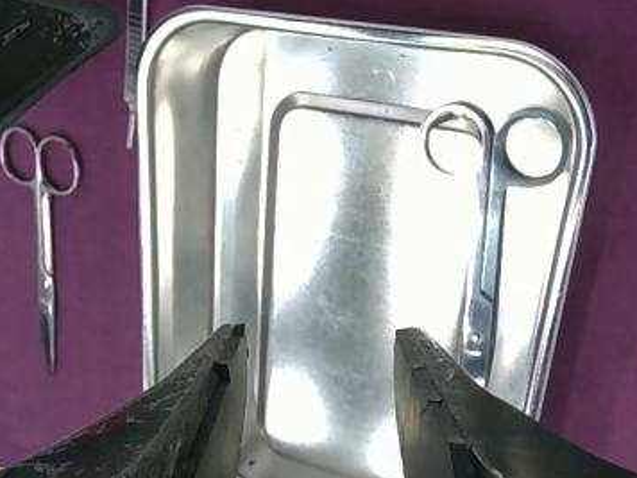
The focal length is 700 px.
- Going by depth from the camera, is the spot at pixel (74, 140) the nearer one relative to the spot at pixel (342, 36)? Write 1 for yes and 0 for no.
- 0
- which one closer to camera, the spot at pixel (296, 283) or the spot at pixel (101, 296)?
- The spot at pixel (296, 283).
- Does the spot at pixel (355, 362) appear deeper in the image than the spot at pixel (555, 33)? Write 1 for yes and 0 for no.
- 1
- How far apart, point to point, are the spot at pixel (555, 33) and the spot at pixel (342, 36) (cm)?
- 7.3 cm.
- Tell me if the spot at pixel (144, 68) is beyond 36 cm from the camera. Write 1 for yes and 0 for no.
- 0
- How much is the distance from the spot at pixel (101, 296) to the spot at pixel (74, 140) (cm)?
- 7.9 cm.
